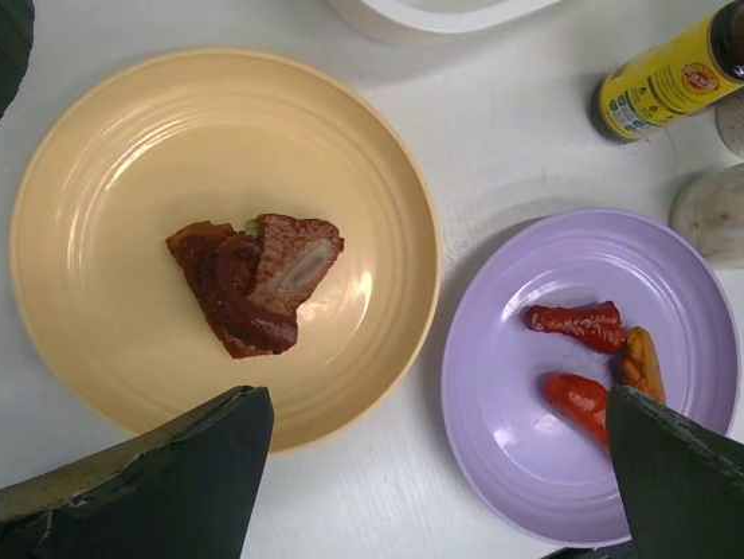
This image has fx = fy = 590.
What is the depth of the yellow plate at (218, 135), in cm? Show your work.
Physical size ≈ 19.9 cm
Edges: (14, 219), (439, 272)
Size in the image = sqrt((439 - 14)^2 + (272 - 219)^2) = 428 px
Depth = focal length * physical size / size in the image = 590 * 19.9 / 428 = 27.4 cm
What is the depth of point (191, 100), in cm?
28.6
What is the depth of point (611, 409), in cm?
14.6
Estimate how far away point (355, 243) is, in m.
0.32
